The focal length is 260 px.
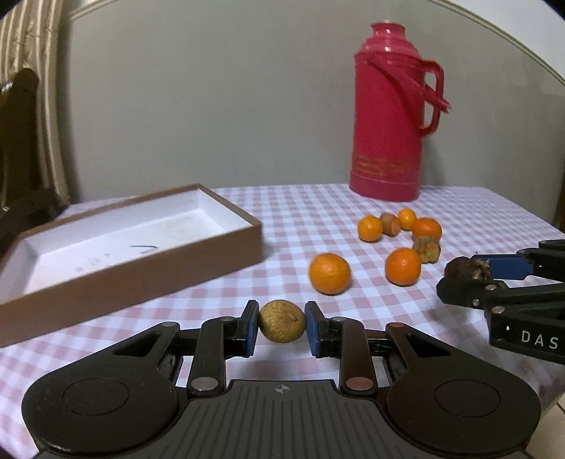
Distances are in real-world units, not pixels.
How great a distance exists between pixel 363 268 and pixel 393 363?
201mm

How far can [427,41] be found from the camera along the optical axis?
1.455 ft

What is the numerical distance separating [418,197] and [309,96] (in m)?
0.321

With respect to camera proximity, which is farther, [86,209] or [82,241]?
[86,209]

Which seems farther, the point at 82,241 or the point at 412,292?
the point at 82,241

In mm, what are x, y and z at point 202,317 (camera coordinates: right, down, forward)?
(-68, 63, 211)

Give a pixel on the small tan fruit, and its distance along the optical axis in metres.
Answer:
(281,320), 0.134 metres

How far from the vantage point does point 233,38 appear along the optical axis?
1.432ft

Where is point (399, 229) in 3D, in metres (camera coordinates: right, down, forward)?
(0.162, -0.019, 0.341)

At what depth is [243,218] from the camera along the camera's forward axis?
0.999 ft

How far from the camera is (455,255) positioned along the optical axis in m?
0.292

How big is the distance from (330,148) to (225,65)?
0.303 m

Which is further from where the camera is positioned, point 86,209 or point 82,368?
point 86,209

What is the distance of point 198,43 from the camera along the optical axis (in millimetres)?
433

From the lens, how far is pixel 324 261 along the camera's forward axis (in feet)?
0.759

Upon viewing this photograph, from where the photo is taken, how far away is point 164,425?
4.3 centimetres

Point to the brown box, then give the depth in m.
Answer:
(148, 268), 0.213 m

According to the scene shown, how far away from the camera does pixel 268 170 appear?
0.583 meters

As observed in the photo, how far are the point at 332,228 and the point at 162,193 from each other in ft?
0.892
